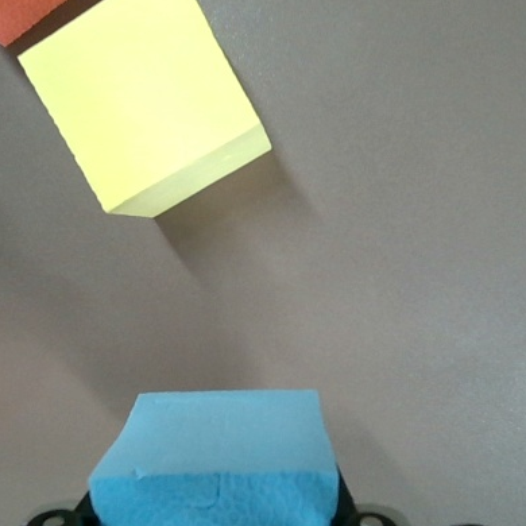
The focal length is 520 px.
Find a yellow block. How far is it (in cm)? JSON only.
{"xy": [147, 89], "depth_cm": 17.1}
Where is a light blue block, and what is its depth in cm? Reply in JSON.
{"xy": [215, 501], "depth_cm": 11.5}
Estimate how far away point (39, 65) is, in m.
0.174
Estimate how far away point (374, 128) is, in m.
0.224
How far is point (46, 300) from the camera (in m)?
0.247
